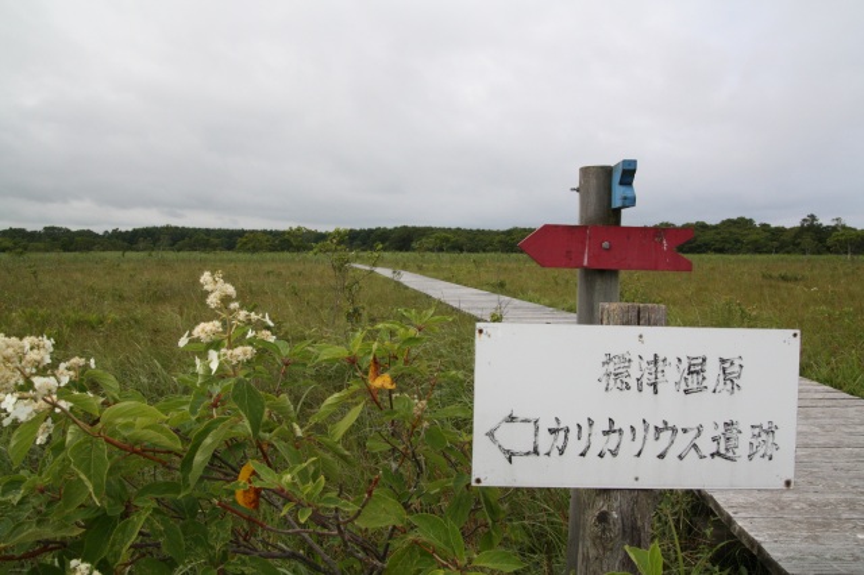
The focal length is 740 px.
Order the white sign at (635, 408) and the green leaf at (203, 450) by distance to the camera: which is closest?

the green leaf

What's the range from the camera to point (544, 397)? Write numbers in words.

one hundred thirty-two centimetres

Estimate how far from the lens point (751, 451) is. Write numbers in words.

one hundred thirty-six centimetres

